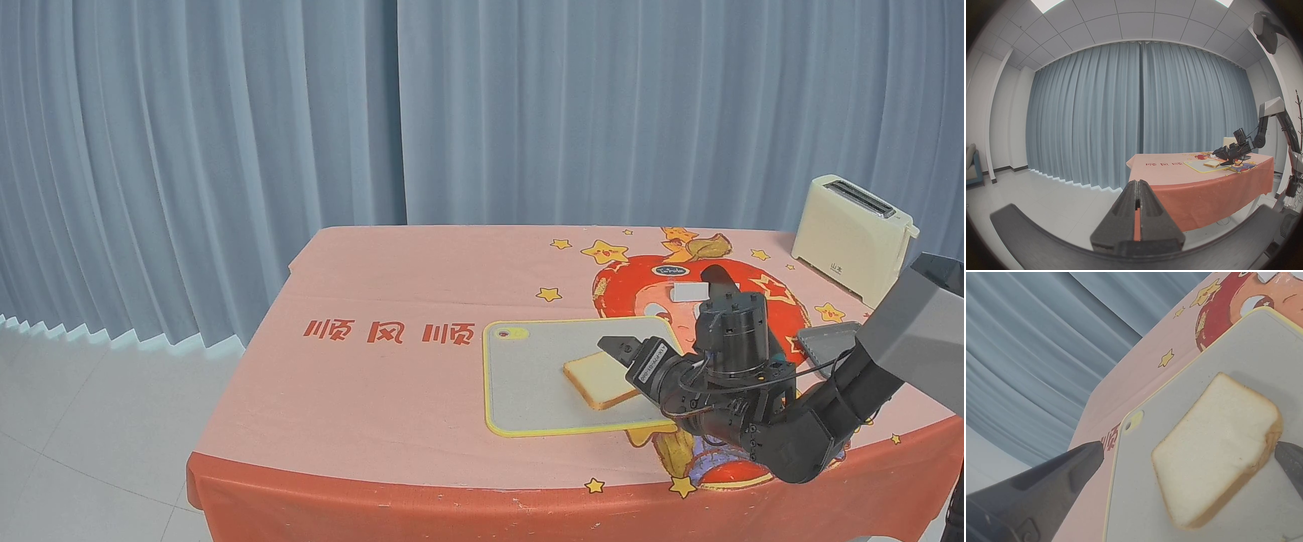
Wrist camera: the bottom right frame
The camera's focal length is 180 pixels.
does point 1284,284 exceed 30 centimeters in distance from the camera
No.
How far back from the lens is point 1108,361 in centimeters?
115.3 centimeters.
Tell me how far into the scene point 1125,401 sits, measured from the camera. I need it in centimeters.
34.2 centimeters.
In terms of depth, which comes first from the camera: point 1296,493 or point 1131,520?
Point 1296,493.
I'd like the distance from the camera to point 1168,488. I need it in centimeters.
13.1 centimeters.
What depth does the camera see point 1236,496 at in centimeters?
9.5 centimeters.
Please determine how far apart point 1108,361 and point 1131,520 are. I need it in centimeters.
106.8 centimeters.
